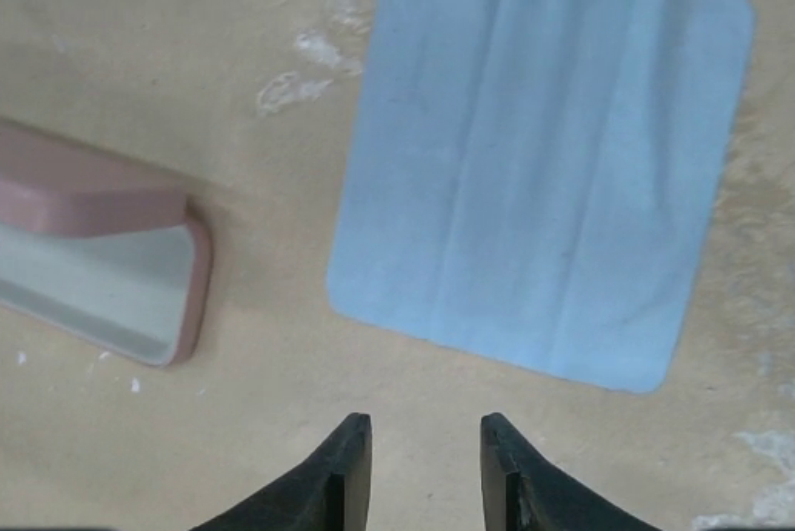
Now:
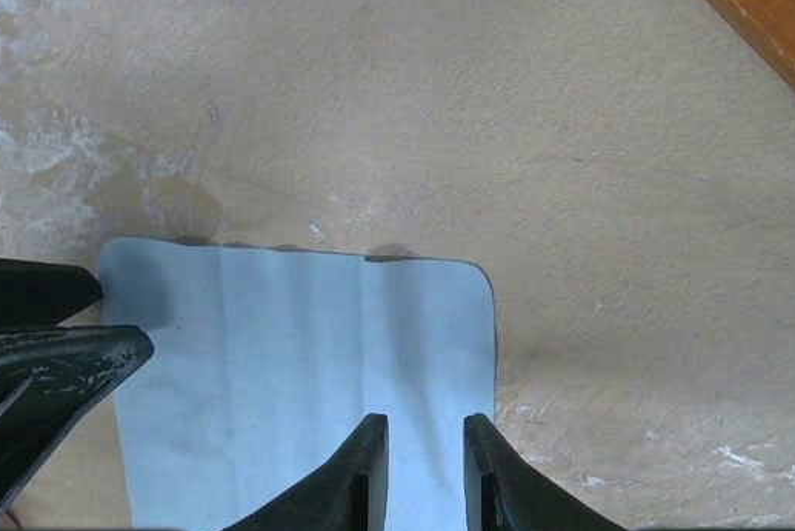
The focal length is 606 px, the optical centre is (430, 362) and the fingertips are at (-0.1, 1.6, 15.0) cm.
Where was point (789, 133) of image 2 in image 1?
out of view
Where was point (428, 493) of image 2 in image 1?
[646, 215]
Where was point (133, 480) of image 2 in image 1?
[347, 199]
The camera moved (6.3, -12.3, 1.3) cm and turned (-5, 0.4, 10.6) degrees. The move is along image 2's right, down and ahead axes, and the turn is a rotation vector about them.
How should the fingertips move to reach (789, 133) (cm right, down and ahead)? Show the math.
Same point in image 1: out of view, so can't triangulate
Depth by eye: about 13.9 cm
Right of the camera: about 8.4 cm
Down from the camera: about -5.3 cm
Offset = (right, down, depth) - fingertips = (8.4, -5.3, 13.9) - (-0.1, 1.6, 15.0) = (8.5, -6.9, -1.1) cm
Between the fingers? no
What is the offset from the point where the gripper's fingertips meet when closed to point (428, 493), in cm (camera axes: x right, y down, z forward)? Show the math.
Same point in image 1: (646, 215)
Lens distortion: small
With the camera's turn undone = (646, 215) rotated by (5, -0.4, -10.6) degrees = (611, 120)
Parallax in y = 120 - 493 = -373 px
Pixels from centre = 120 - 362 = -242 px
Depth = (focal length * move down - pixels from centre * move ahead) / parallax = (606 * (-12.3) - (-242) * 1.3) / (-373) = (-7453.8 - (-314.6)) / (-373) = -7139.2 / (-373) = 19.1 cm
Right of the camera = (x - centre x) * depth / focal length = (428 - 430) * 19.1 / 606 = -0.1 cm
Down from the camera = (y - centre y) * depth / focal length = (493 - 362) * 19.1 / 606 = 4.1 cm
Offset = (right, down, depth) - fingertips = (-0.1, 4.1, 19.1) - (-0.1, 1.6, 15.0) = (0.0, 2.5, 4.1) cm
Between the fingers? no
